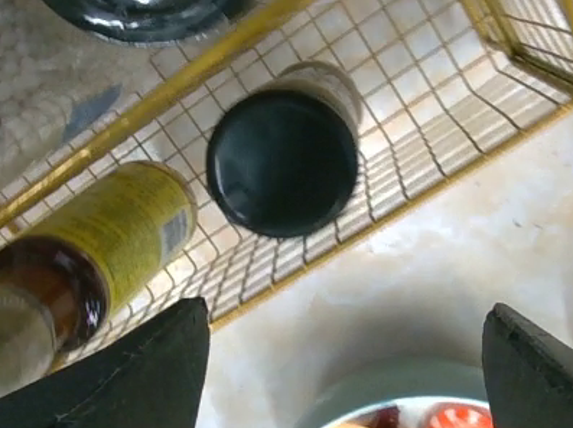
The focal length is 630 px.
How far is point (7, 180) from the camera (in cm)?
15.1
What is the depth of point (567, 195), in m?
0.32
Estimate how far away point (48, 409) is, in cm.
8.3
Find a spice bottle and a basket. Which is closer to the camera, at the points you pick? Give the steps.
Spice bottle: at (67, 274), depth ≈ 17.4 cm
Basket: at (429, 2), depth ≈ 27.9 cm
Comparison: 17.4 < 27.9
Answer: spice bottle
